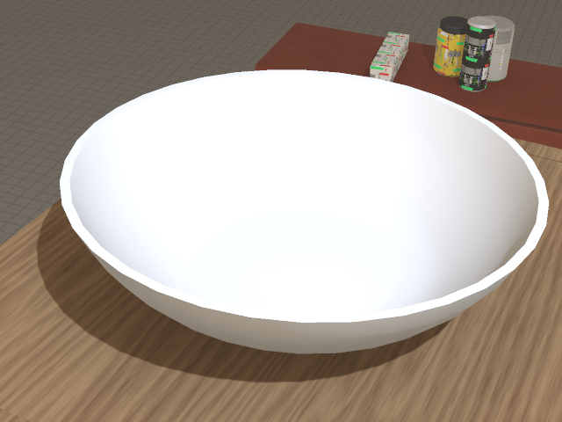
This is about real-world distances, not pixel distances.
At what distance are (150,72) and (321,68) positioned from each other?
1.370 metres

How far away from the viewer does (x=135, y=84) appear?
3124 millimetres

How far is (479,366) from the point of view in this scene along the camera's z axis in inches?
11.61

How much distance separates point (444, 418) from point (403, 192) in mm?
101

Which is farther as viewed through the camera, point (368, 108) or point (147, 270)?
point (368, 108)

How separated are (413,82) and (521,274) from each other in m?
1.599

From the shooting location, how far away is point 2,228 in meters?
2.421

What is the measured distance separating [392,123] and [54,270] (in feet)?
0.434

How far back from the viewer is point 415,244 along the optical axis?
0.338 metres

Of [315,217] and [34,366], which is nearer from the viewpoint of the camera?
[34,366]

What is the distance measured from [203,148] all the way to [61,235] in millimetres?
60

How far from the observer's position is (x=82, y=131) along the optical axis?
2.852 metres

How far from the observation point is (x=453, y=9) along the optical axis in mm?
3778

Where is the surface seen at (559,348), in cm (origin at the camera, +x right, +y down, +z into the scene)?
(8.6, 4.2, 30.3)

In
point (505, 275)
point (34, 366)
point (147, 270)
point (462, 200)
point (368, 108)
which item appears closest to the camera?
point (505, 275)

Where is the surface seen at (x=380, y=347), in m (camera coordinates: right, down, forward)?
(0.030, 0.042, 0.301)

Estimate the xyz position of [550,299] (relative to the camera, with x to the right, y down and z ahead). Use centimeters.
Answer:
(8.8, 2.9, 32.4)

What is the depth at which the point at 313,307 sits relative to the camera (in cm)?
31.0

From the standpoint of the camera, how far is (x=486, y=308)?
1.046 ft

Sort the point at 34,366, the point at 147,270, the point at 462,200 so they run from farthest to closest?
the point at 462,200 → the point at 147,270 → the point at 34,366

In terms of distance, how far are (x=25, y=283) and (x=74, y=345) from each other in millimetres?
37

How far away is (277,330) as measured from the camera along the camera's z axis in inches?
9.89

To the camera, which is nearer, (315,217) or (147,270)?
(147,270)
